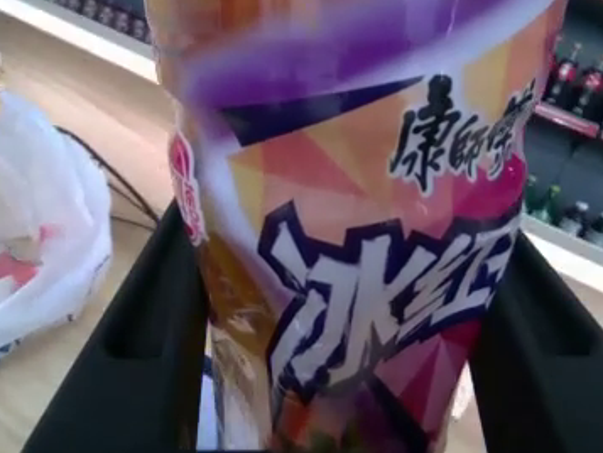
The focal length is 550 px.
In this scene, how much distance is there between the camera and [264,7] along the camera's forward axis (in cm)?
6.1

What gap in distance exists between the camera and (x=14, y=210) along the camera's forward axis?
454 millimetres

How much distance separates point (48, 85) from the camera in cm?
71.2

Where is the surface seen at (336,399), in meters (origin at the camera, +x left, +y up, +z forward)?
(-0.006, -0.028, 0.092)

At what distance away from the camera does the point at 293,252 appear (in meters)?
0.077

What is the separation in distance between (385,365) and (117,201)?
1.963 ft

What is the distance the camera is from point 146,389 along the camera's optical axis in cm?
7.6

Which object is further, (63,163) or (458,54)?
(63,163)

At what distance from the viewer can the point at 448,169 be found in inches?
2.87

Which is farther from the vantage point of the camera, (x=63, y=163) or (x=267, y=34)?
(x=63, y=163)

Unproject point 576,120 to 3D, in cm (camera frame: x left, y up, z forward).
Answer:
(-84.9, 32.6, 173.2)

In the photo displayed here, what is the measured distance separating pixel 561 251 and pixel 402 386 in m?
0.410

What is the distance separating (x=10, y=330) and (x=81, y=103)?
446 millimetres

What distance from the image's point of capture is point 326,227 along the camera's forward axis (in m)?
0.074

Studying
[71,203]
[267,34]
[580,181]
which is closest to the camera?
[267,34]

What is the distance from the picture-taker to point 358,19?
60mm

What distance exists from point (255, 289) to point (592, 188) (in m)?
2.039

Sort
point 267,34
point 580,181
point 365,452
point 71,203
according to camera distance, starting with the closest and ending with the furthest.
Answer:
point 267,34 → point 365,452 → point 71,203 → point 580,181

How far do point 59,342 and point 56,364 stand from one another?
23 millimetres

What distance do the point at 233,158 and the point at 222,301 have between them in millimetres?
29

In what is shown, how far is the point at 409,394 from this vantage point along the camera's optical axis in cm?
9.5

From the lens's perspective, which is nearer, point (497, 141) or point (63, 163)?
point (497, 141)

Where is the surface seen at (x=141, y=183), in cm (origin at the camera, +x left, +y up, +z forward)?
(20.1, 5.3, 68.7)
